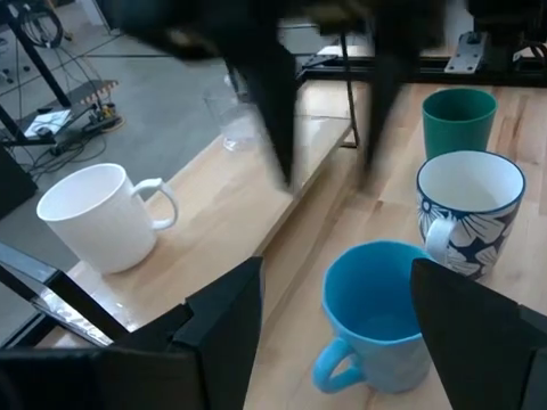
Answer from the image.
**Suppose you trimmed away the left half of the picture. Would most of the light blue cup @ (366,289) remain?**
Yes.

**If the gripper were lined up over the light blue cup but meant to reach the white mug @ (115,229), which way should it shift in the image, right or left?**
Left.

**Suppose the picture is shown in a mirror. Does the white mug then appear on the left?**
No.

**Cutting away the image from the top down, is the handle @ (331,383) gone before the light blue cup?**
No.

